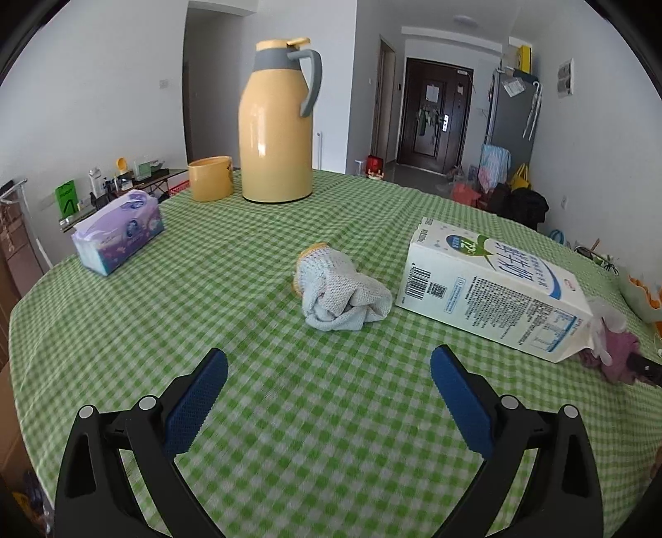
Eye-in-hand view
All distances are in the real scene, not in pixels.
As the crow flies, point <364, 127> to point <328, 248> is three hundred three centimetres.
As the crow flies, point <212, 87> to point <291, 220> is three hundred eighty-three centimetres.
As the crow flies, point <200, 134> to point <413, 390> is four hundred thirty-five centimetres.
Measured from the camera, point <364, 127> is two hundred sixty-five centimetres away.
From where the picture was taken, point <212, 87> is about two hundred sixty-two centimetres away.
Point <200, 134> sits three hundred eighteen centimetres from the camera.
Relative to the camera, point <291, 220> sits at a depth of thirty-eight centimetres.
